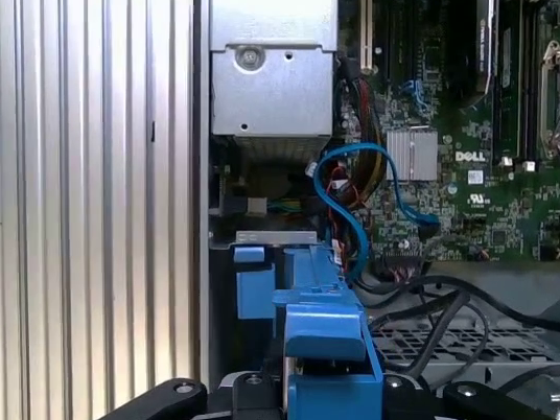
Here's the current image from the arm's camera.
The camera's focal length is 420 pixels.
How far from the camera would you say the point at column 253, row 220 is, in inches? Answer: 11.0 inches
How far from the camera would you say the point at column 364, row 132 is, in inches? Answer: 11.6 inches
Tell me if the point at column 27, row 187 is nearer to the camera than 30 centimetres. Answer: Nope
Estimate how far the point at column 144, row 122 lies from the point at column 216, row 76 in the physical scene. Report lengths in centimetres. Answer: 18.4 centimetres
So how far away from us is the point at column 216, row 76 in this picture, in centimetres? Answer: 21.5 centimetres
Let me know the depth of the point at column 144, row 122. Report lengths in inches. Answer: 14.8 inches
